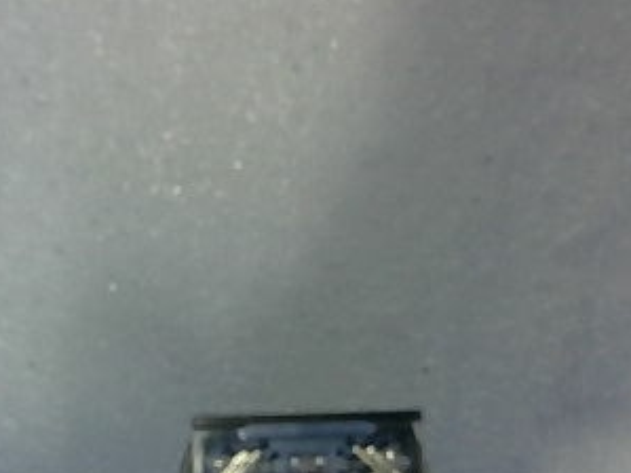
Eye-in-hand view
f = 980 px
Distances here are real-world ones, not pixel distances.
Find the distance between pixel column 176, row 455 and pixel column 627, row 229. About 8.1cm.
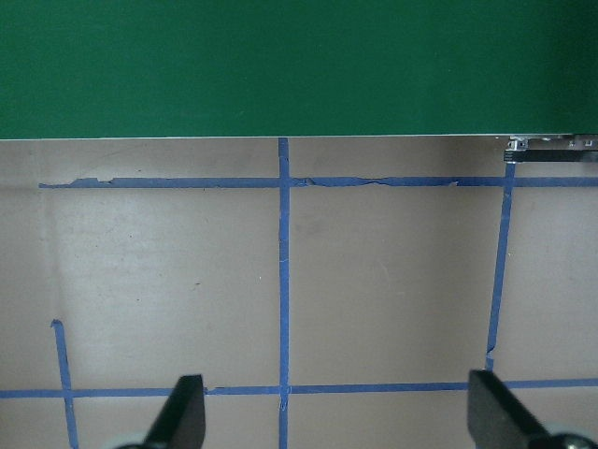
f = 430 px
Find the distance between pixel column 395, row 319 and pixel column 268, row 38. About 32.0cm.
